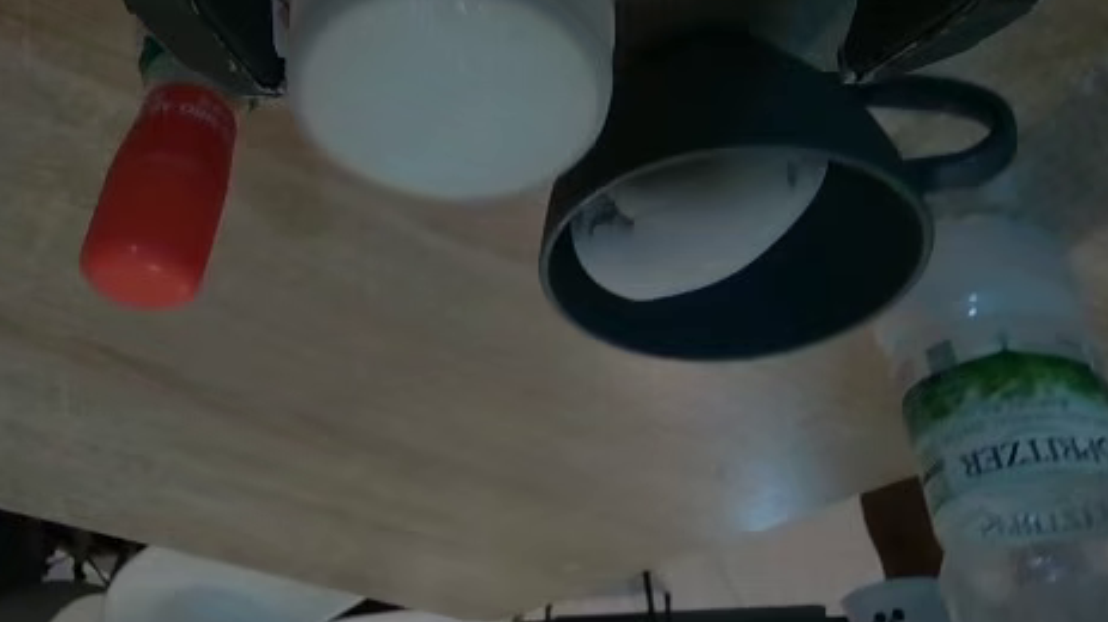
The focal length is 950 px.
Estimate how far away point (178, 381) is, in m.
0.46
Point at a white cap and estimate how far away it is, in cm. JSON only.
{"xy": [451, 20], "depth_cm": 9.8}
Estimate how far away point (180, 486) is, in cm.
58.0
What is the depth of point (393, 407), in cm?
47.4
